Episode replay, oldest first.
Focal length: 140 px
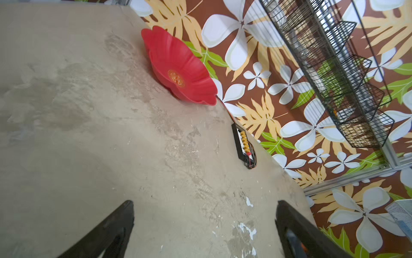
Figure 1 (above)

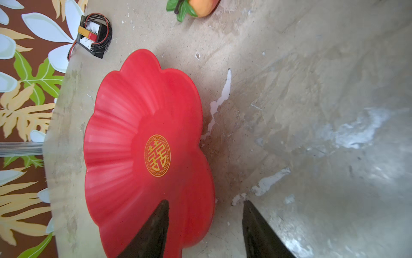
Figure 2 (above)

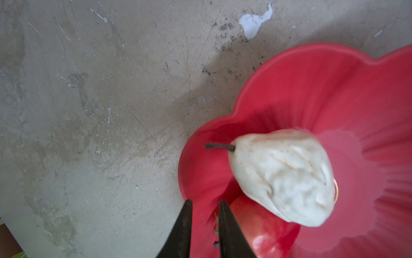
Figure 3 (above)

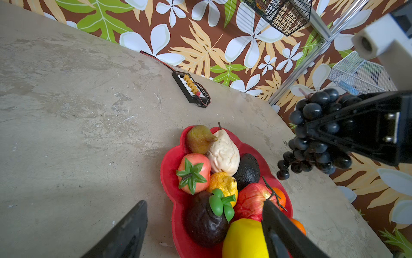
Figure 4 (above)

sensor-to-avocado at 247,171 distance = 0.28 metres.
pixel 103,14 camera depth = 0.43 metres.
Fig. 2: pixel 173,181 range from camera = 0.20 metres.
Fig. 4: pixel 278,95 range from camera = 0.89 metres.
